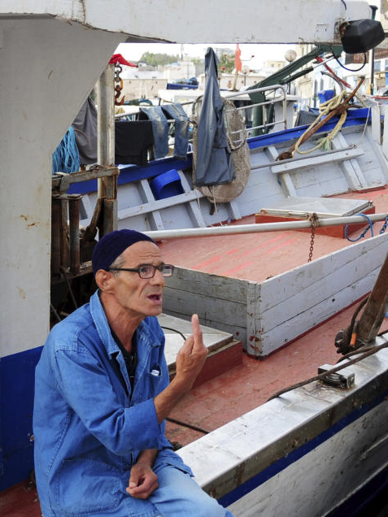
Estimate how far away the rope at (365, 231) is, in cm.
710.9
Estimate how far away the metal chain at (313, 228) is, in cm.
588.3
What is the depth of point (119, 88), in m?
6.637
